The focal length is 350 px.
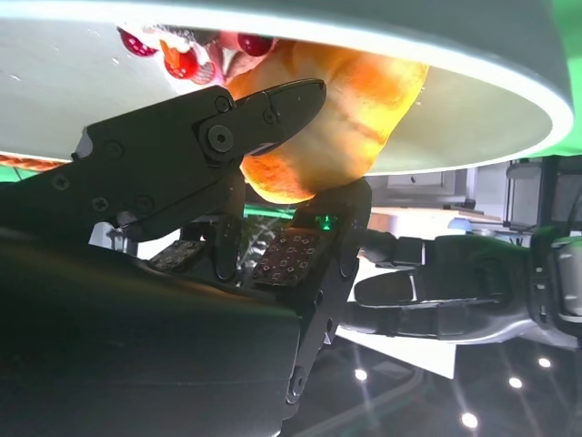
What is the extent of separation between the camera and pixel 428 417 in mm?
3680

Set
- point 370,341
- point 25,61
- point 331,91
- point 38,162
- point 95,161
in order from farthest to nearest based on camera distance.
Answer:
point 370,341 > point 38,162 > point 25,61 > point 331,91 > point 95,161

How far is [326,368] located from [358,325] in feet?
15.604

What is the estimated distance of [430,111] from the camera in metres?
0.159

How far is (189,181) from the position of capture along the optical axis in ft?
0.263

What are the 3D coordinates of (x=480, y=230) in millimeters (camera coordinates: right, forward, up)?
(1215, 2306, -88)

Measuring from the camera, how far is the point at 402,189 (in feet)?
7.121

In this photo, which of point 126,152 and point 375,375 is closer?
point 126,152

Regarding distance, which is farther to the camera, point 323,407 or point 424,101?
point 323,407

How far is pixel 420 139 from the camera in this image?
0.568ft

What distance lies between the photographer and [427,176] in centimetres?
204.1

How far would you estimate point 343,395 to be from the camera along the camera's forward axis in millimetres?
4053

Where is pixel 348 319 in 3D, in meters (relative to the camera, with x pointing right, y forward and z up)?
(0.042, 0.275, -0.079)

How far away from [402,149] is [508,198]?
7.305 feet

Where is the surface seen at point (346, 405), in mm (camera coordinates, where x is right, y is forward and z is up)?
(570, 3864, -2067)

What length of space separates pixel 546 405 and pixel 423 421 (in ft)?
5.417

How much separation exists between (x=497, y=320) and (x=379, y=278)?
0.293 ft

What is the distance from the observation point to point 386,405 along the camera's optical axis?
12.678 ft

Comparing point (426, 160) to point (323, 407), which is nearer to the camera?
point (426, 160)

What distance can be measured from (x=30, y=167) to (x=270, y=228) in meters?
4.065

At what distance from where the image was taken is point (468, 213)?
1870 mm

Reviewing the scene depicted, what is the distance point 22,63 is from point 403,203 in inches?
81.04

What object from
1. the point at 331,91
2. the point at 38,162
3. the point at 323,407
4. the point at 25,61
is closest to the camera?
the point at 331,91
